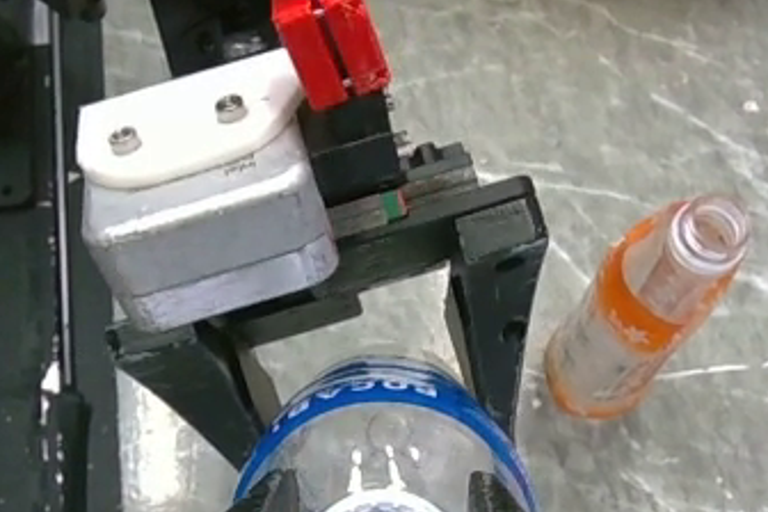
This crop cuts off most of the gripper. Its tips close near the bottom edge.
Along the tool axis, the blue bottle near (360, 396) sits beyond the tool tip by 2.6 centimeters.
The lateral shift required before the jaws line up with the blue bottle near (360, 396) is 0.5 centimeters to the left.
